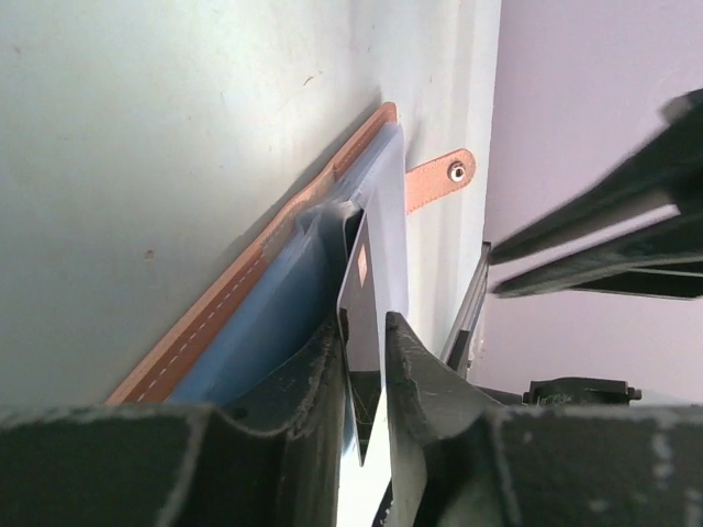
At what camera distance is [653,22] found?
1.643 ft

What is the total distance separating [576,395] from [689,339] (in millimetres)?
374

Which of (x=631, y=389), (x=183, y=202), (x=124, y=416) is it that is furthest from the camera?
(x=631, y=389)

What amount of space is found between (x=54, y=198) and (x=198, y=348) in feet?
0.13

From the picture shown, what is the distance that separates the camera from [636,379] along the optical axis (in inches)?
26.02

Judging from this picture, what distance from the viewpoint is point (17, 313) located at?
0.06 m

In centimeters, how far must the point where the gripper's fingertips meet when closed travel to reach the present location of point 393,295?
4.3

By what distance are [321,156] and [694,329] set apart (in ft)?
2.20

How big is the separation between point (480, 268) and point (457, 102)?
0.31m

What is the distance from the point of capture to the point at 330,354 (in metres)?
0.11

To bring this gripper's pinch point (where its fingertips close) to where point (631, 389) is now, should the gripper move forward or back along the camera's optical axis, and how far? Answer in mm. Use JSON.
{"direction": "forward", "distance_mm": 216}

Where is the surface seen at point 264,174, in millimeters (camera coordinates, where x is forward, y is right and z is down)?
(115, -21, -22)

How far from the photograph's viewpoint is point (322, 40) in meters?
0.13

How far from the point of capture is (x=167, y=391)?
0.291 feet

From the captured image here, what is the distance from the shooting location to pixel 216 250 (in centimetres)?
10.2

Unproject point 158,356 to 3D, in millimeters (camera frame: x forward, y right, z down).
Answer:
(87, -35, 17)

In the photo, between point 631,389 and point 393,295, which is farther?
point 631,389

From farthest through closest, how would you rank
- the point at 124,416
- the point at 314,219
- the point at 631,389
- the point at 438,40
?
the point at 631,389 → the point at 438,40 → the point at 314,219 → the point at 124,416

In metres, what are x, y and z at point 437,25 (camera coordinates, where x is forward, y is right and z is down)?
(0.250, 0.046, -0.127)

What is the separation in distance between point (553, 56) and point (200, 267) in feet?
1.91

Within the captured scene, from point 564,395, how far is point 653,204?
275 mm

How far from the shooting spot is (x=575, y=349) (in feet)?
2.23

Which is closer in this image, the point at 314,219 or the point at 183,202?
the point at 183,202

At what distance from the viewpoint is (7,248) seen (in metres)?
0.06

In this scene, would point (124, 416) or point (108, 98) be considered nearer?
point (124, 416)

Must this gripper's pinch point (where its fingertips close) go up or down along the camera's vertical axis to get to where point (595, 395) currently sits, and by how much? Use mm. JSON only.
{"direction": "down", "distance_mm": 86}

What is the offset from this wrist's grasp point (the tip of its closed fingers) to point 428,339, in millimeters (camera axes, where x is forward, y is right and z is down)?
(193, 52, 37)
